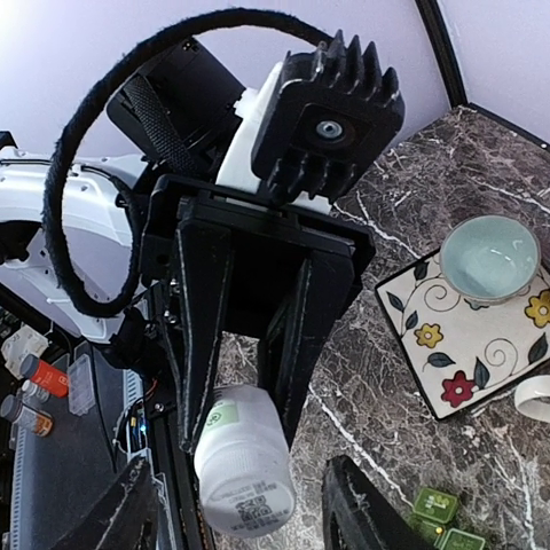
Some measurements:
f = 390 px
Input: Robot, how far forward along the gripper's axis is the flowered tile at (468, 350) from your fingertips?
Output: Approx. 25.4 cm.
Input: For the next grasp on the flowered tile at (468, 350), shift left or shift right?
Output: From what I can see, right.
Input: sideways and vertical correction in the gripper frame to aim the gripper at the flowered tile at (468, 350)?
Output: To line the gripper up with the flowered tile at (468, 350) in its own frame, it should move 25.9 cm right and 15.7 cm down.
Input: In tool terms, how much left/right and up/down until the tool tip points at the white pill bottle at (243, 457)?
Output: Needs 0.1 cm right and 0.5 cm up to point at the white pill bottle at (243, 457).
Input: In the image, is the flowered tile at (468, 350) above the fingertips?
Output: Yes.
